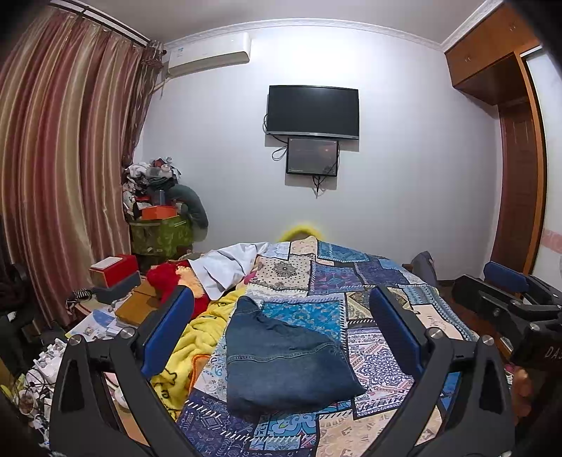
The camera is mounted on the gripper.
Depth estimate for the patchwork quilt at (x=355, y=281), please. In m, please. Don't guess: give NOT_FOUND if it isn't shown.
0.8 m
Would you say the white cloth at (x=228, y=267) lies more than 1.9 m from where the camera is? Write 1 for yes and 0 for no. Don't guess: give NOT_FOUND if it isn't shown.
0
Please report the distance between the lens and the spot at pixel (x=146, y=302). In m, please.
0.7 m
